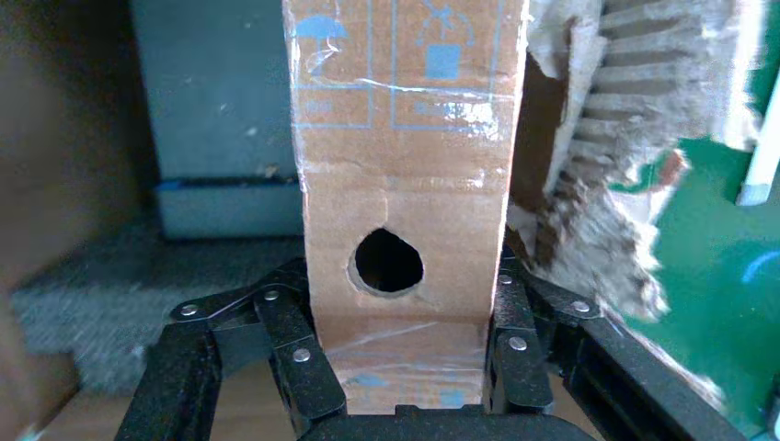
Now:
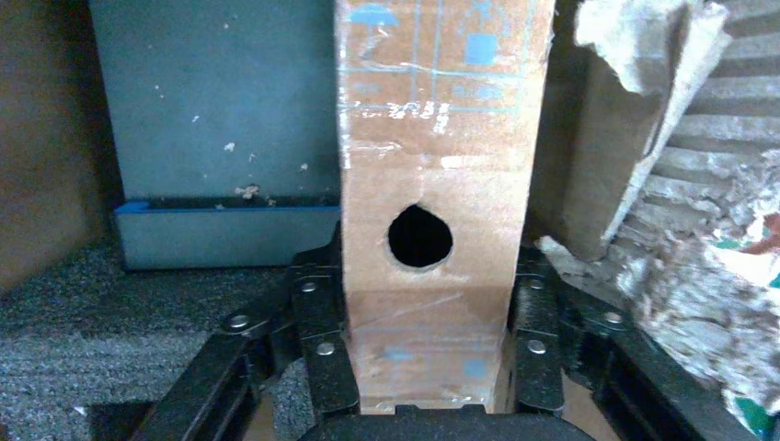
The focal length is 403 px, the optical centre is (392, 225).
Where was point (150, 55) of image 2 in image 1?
[183, 52]
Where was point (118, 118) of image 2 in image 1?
[156, 107]
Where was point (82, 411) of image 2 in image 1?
[140, 350]
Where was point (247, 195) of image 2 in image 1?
[269, 174]
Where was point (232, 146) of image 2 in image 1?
[254, 131]
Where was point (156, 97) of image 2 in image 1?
[188, 90]
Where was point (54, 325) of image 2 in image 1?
[115, 281]
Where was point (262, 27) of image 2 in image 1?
[279, 26]
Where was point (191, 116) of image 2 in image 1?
[218, 105]
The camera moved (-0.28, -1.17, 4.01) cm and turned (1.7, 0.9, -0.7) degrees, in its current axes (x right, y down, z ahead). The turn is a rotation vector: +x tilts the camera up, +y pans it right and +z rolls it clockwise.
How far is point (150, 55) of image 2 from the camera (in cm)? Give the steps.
Same point in image 1: (183, 52)
Lens distortion: small
With the camera's turn undone = (183, 52) rotated by (-1.7, -0.9, 0.7) degrees = (180, 62)
Parallax in x = 180 − 150 = 30 px
Pixels from centre = 180 − 392 = -212 px
Depth = (focal length × move right − pixels from centre × move ahead) ÷ parallax = (403 × (-0.28) − (-212) × 4.01) ÷ 30 = (-112.84 − (-850.12)) ÷ 30 = 737.28 ÷ 30 = 24.6 cm
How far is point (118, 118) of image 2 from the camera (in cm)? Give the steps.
Same point in image 1: (156, 107)
Lens distortion: small
With the camera's turn undone = (156, 107) rotated by (-1.7, -0.9, 0.7) degrees = (151, 116)
Parallax in x = 151 − 118 = 33 px
Pixels from centre = 151 − 392 = -241 px
Depth = (focal length × move right − pixels from centre × move ahead) ÷ parallax = (403 × (-0.28) − (-241) × 4.01) ÷ 33 = (-112.84 − (-966.41)) ÷ 33 = 853.57 ÷ 33 = 25.9 cm
